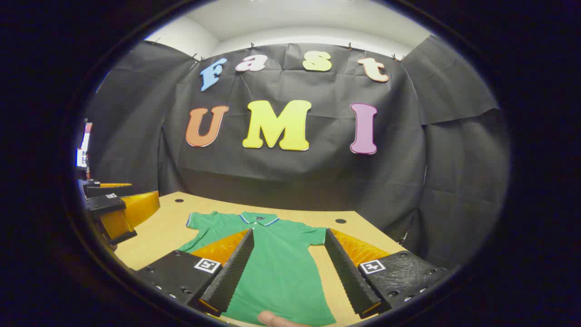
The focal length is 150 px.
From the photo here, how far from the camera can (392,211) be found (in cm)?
65.4

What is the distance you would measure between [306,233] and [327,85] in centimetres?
87.5

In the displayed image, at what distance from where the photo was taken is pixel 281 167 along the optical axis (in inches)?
28.35

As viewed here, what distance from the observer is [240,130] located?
0.739 meters

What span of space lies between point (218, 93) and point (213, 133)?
33.1cm

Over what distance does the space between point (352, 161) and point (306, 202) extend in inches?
13.72

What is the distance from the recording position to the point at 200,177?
2.398ft

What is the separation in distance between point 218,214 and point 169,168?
22.51 inches

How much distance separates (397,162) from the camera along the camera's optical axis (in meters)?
0.653

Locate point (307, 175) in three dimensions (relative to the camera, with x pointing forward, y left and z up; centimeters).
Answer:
(71.8, -8.0, -4.7)

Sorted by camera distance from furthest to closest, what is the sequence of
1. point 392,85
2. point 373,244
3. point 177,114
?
1. point 177,114
2. point 392,85
3. point 373,244

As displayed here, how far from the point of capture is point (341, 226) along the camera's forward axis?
0.571 m

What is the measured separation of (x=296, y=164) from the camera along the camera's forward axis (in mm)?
717

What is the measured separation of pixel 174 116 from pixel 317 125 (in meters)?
0.968

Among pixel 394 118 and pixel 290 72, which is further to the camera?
pixel 290 72

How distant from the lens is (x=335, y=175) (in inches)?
28.23

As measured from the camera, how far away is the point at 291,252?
36.9 cm

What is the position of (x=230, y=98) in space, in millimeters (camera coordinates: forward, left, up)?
(748, 381, 484)

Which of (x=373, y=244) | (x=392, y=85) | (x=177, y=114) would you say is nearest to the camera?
(x=373, y=244)

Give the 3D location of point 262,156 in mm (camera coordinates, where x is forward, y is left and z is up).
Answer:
(727, 149, 62)

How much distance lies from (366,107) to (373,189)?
51.5 centimetres
